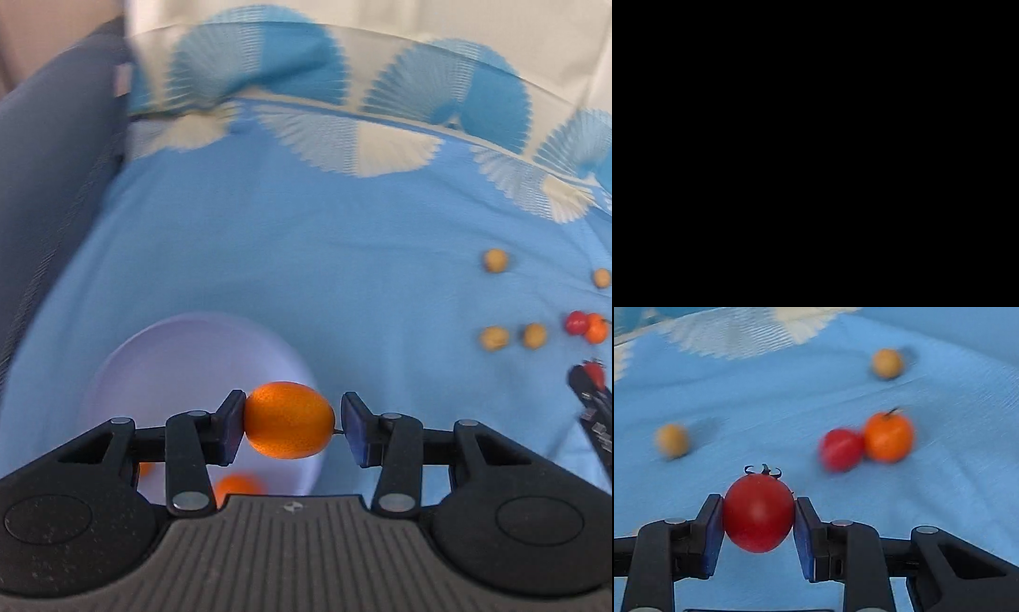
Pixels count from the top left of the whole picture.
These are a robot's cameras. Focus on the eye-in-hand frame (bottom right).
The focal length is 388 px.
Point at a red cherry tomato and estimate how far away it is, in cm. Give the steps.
Location: (759, 513)
Edges: (759, 471), (759, 553)
Span in the image = 553 - 471 = 82 px
Actual span ≈ 2.9 cm
Depth = focal length * actual span / span in the image = 388 * 2.9 / 82 = 13.7 cm
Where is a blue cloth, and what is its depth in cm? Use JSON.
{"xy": [746, 413], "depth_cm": 32.5}
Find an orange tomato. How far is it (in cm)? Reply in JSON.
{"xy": [889, 435], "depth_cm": 24.7}
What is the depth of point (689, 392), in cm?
36.8
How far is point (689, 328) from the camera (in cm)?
44.2
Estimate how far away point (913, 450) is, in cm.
25.4
